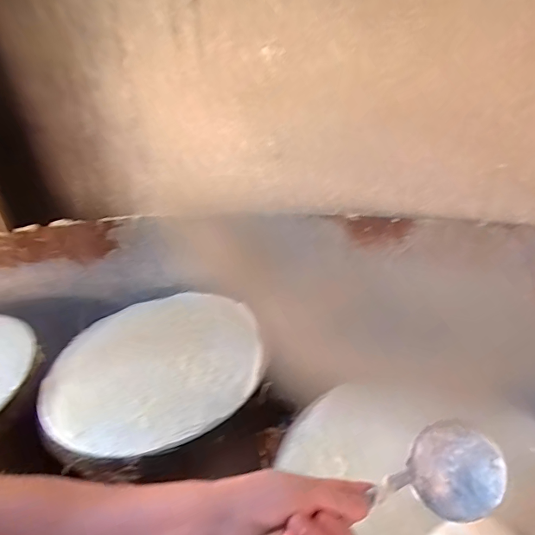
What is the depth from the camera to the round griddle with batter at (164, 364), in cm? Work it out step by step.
Edges: (36, 414), (261, 338)
True size parallel to the image plane ≈ 39.4 cm
Apparent size = √((261 - 36)² + (414 - 338)²) = 237 px
Focal length ≈ 410 px
Depth = focal length × true size / apparent size = 410 × 39.4 / 237 = 68.2 cm
